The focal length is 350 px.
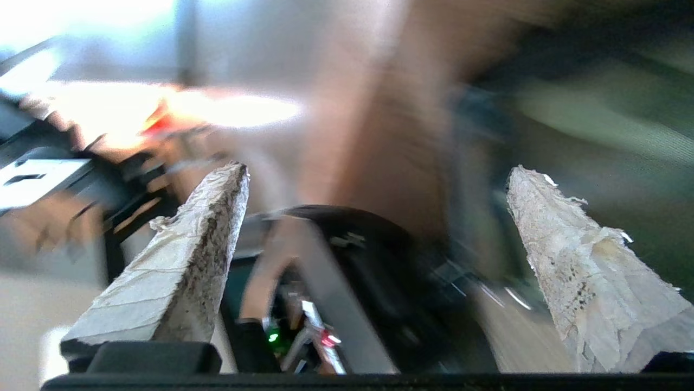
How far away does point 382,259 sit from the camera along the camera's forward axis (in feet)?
1.483

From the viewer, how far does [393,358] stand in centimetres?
36.1

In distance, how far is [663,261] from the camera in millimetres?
211

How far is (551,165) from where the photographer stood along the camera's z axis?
0.253m

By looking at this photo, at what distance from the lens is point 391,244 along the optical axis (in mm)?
487

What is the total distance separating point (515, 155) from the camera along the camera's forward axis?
0.276 meters
